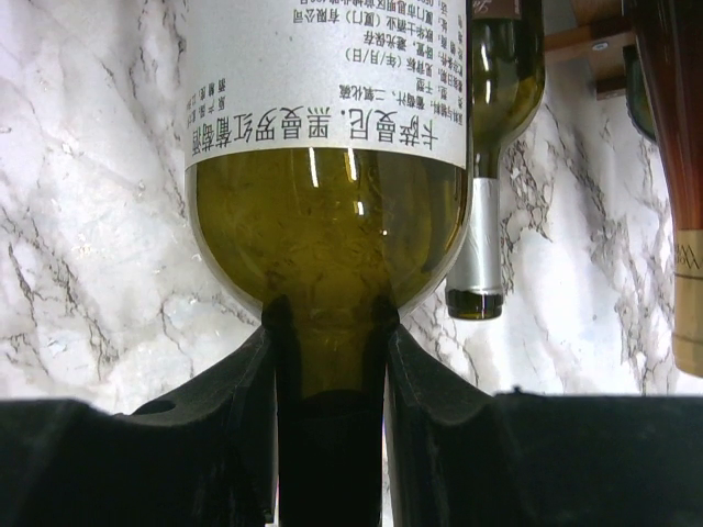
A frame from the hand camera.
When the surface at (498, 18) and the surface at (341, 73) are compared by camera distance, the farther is the surface at (498, 18).
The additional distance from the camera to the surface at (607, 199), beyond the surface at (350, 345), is 9 in.
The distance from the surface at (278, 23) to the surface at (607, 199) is 13 in.
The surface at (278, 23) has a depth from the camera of 3 in.
